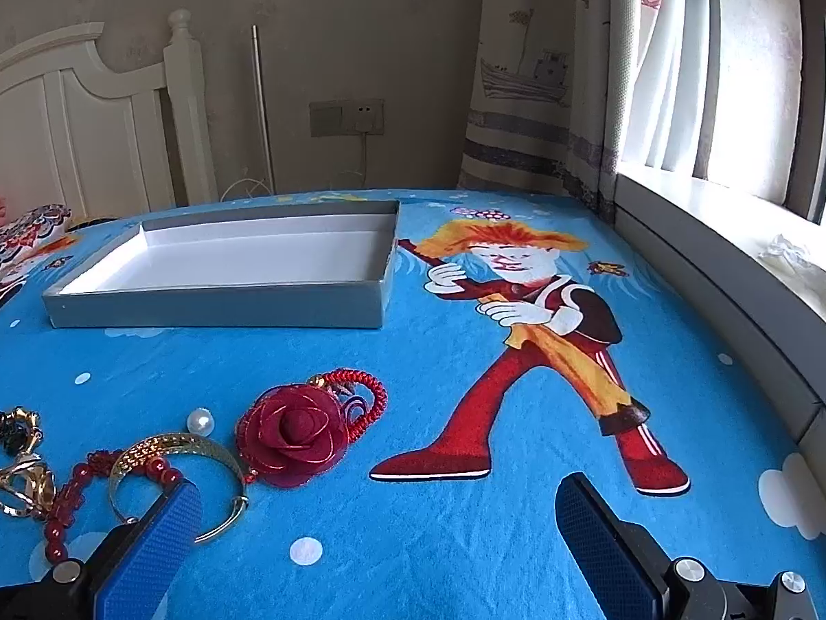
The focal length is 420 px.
Along whichever side is longest, how long is the red gauze flower clip? Reply in plain English.
Answer: The physical length of the red gauze flower clip comes to roughly 68 mm.
check: width of the red gauze flower clip < 80 mm? Write 1 for yes and 0 for no.
Answer: 1
